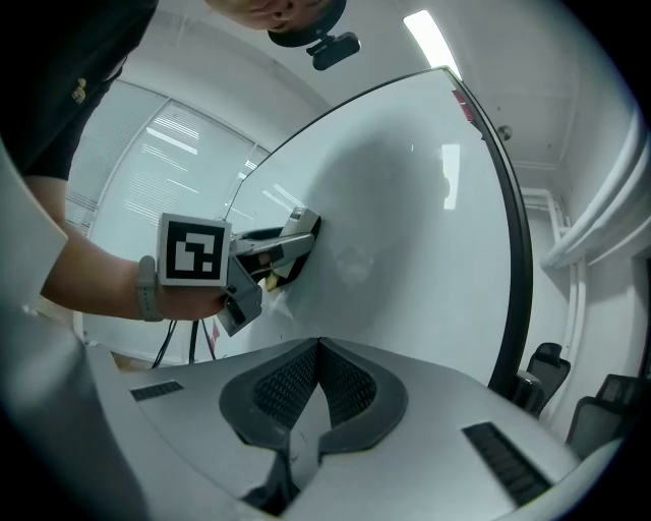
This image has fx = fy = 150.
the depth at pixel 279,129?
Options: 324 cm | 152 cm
152 cm
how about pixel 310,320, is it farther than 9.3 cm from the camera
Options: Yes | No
Yes
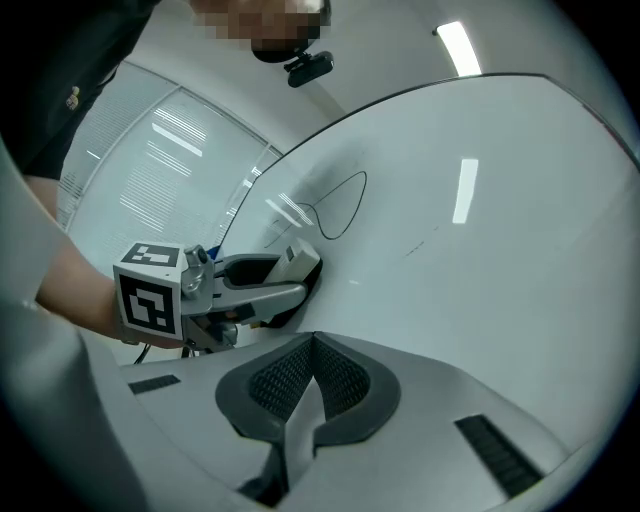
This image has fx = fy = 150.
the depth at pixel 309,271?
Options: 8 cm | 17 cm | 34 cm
17 cm
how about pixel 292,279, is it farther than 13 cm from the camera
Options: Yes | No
Yes
